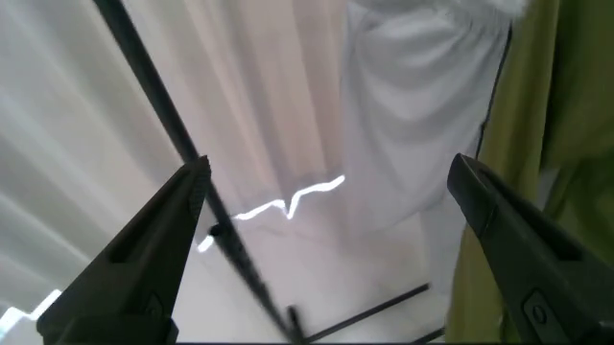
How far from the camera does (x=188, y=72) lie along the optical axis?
99.7 cm

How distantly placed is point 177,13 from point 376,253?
41.88 inches

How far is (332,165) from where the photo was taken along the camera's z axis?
4.863 ft

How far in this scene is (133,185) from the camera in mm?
1183

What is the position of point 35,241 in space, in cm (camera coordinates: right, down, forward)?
(-97.5, 24.9, 111.8)

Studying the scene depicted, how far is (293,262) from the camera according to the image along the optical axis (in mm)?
1278

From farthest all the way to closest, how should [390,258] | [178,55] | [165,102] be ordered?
[390,258] → [178,55] → [165,102]

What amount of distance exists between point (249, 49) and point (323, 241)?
0.800 m

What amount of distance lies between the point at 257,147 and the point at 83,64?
592mm

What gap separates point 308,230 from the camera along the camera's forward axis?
4.519ft

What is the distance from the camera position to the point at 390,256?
1.218m

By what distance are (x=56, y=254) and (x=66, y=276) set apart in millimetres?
135

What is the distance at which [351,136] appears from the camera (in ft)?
1.992

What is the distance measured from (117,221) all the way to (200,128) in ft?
1.835

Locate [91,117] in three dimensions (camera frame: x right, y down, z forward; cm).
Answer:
(-65.6, -17.2, 95.2)

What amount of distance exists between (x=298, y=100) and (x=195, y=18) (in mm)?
449

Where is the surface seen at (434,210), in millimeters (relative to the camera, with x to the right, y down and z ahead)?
(267, 77, 647)

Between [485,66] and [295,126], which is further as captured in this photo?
[295,126]

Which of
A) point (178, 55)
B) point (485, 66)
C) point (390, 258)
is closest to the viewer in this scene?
point (485, 66)

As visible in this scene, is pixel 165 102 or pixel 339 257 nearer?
pixel 165 102

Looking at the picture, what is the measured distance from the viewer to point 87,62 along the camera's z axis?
0.862 meters

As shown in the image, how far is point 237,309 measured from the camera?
1174mm

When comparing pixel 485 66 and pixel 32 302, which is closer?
pixel 485 66
